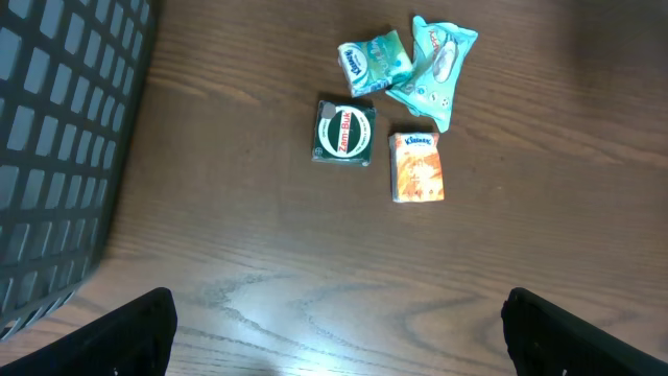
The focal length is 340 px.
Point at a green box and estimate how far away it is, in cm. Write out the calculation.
Location: (347, 120)
Edges: (340, 163), (347, 105)
Span in the image = sqrt((347 - 340)**2 + (163 - 105)**2) = 58 px
Real span ~ 6.3 cm
Distance = focal length * real span / span in the image = 340 * 6.3 / 58 = 36.9 cm
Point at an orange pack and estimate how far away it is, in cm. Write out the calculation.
Location: (415, 161)
Edges: (414, 133), (418, 200)
Span in the image = sqrt((418 - 414)**2 + (200 - 133)**2) = 67 px
Real span ~ 7.2 cm
Distance = focal length * real span / span in the image = 340 * 7.2 / 67 = 36.5 cm
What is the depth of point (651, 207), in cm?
41.4
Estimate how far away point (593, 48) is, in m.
0.423
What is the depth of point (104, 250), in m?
0.354
